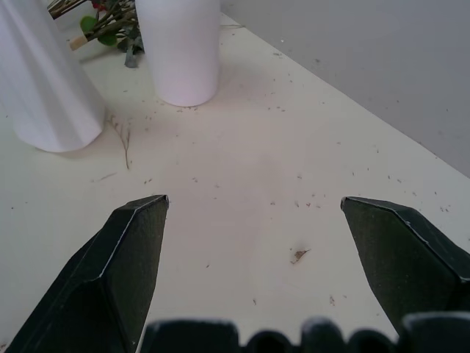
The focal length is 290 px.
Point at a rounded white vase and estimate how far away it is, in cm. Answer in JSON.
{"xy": [178, 29], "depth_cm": 24.9}
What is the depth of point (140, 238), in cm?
7.8
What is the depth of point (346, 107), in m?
0.341
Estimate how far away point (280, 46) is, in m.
0.405
